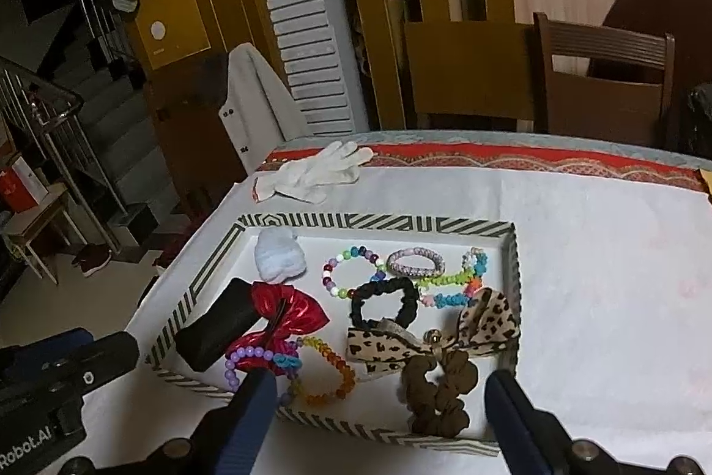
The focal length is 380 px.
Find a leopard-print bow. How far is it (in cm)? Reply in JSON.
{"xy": [487, 328], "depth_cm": 28.5}
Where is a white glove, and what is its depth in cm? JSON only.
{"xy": [337, 162], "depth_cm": 56.3}
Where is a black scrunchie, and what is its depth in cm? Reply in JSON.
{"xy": [399, 284], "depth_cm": 36.7}
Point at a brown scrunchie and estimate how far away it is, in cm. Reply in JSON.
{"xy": [440, 414], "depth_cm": 26.6}
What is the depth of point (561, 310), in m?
0.324
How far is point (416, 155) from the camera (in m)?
0.559
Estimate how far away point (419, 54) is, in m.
0.881
